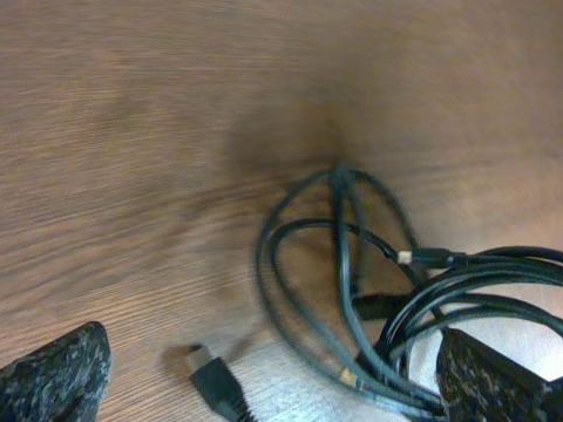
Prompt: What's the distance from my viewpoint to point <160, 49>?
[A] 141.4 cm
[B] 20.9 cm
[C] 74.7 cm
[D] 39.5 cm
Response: B

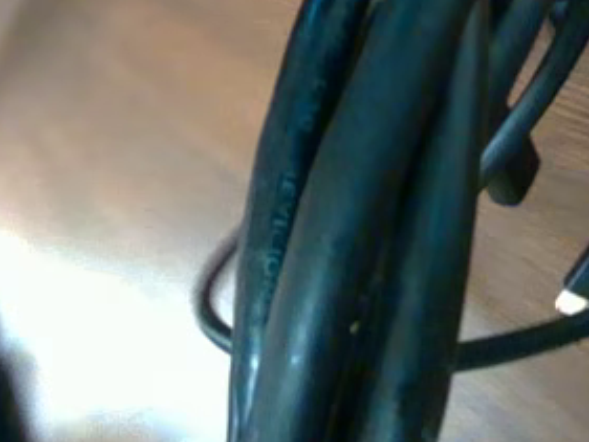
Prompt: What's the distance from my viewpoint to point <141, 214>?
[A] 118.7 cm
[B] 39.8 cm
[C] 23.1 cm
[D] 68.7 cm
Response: B

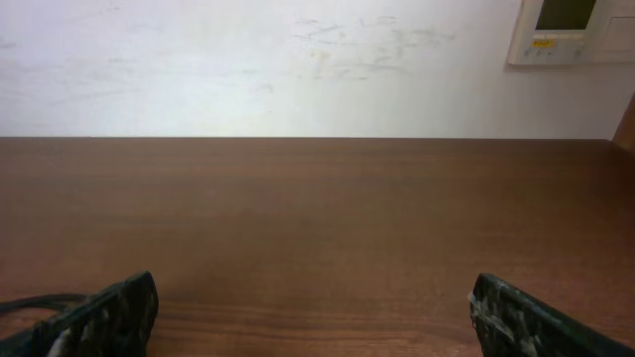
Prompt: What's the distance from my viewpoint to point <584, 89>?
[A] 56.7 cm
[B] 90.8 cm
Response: A

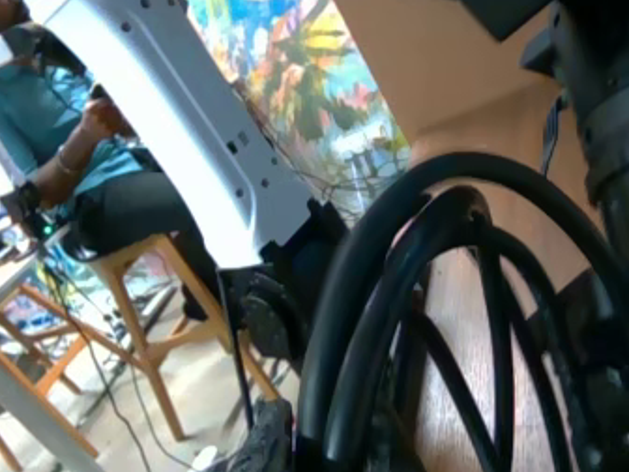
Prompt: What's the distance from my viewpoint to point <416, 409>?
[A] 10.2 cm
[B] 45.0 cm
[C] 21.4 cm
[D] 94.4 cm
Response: B

